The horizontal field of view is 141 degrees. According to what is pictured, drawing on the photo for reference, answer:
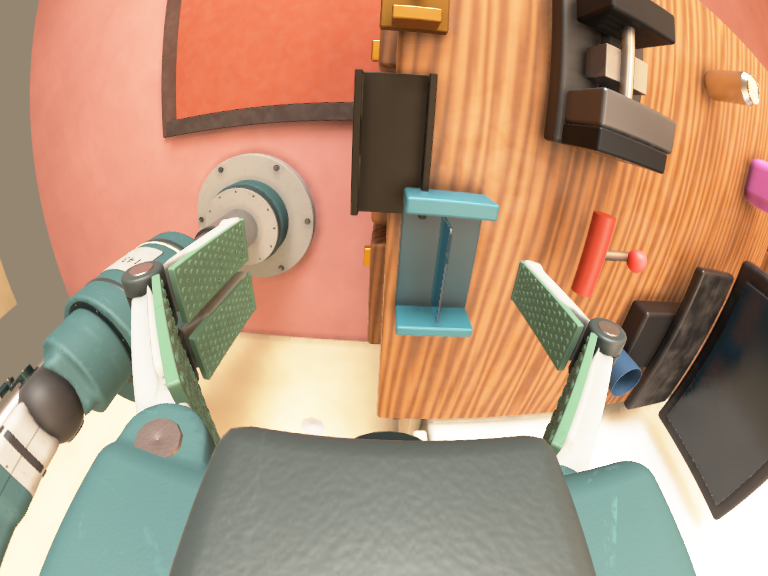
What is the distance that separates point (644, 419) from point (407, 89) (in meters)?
1.080

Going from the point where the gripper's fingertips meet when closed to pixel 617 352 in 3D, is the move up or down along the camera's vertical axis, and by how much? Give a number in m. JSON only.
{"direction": "down", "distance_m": 0.035}

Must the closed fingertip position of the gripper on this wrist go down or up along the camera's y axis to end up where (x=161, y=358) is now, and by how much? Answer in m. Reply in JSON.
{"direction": "down", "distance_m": 0.025}

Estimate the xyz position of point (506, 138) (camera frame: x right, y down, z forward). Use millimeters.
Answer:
(176, -215, 389)

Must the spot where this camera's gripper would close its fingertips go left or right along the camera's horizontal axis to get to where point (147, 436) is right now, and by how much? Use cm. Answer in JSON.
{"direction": "left", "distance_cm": 4.2}

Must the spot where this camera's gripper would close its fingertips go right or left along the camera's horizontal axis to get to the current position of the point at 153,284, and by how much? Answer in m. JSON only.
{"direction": "left", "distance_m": 0.082}

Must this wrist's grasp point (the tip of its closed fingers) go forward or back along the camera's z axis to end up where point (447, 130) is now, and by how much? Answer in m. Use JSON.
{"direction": "forward", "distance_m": 0.212}

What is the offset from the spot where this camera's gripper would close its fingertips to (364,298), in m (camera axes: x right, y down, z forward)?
(-0.091, 0.058, 1.285)

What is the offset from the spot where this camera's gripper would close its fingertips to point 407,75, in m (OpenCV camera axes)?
(0.031, -0.270, 0.166)

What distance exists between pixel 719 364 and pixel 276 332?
70.35 inches

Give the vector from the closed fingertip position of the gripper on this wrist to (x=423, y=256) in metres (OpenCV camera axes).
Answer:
(0.061, -0.040, 0.295)

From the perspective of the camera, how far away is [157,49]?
2.752 ft

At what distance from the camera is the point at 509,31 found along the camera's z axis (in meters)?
0.307

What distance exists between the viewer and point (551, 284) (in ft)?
0.472

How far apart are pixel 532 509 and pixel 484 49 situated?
0.479m

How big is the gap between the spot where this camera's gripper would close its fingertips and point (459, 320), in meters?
0.333

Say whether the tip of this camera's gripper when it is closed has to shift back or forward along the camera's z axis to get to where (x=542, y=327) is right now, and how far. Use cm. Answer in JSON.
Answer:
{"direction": "back", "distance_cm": 3.4}

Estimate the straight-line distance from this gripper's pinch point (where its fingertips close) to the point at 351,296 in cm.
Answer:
129.1

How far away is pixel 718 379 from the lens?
0.399 m

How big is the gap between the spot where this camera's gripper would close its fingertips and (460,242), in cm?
31.1
